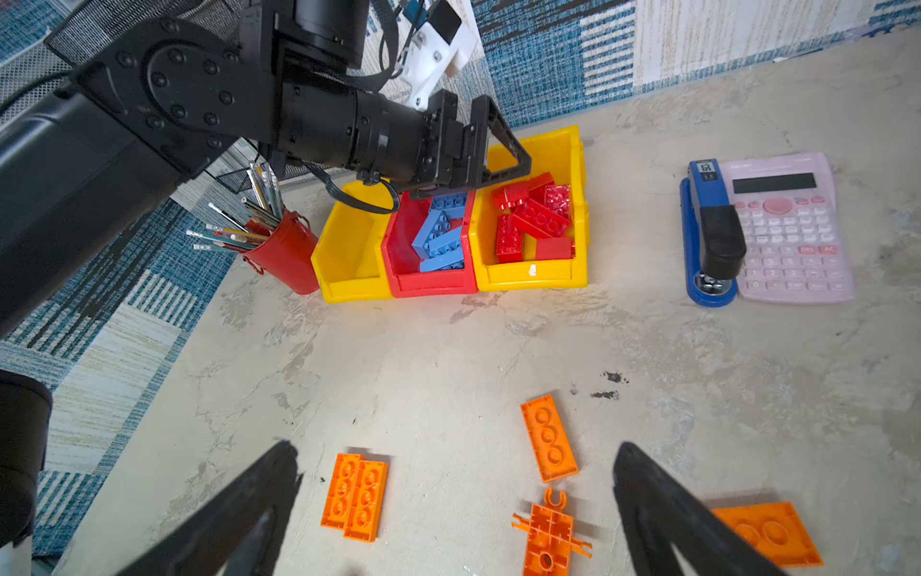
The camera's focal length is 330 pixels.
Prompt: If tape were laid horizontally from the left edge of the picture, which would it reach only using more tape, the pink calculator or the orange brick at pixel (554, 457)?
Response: The pink calculator.

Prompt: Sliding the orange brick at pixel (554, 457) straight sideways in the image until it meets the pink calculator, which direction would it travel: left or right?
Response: Right.

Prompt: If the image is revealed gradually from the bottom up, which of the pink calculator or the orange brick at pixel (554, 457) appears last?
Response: The pink calculator.

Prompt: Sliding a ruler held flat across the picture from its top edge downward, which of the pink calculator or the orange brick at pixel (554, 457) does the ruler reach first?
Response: The pink calculator.

